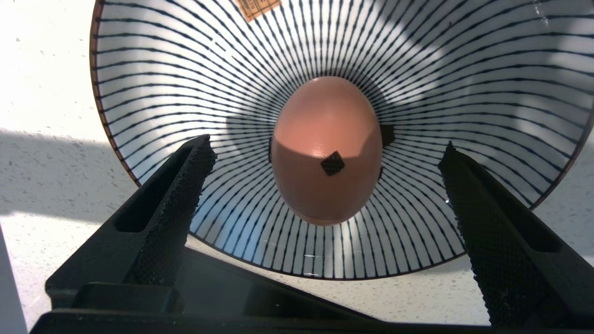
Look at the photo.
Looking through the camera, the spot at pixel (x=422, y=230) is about 15.4 cm away.
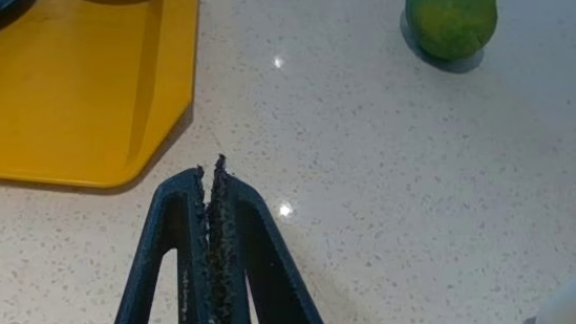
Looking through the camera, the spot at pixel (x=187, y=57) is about 47.5 cm away.
